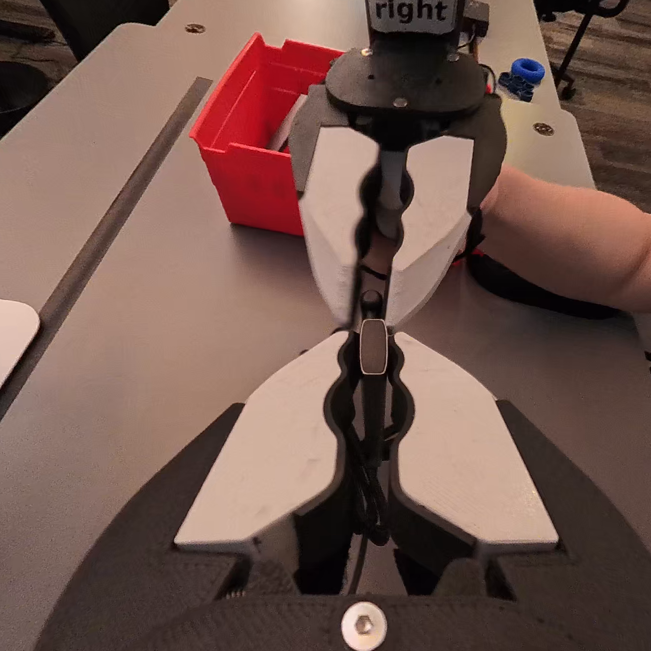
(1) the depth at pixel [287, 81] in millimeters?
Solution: 507 mm
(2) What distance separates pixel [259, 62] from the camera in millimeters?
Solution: 494 mm
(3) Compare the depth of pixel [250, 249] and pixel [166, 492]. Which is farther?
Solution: Pixel [250, 249]
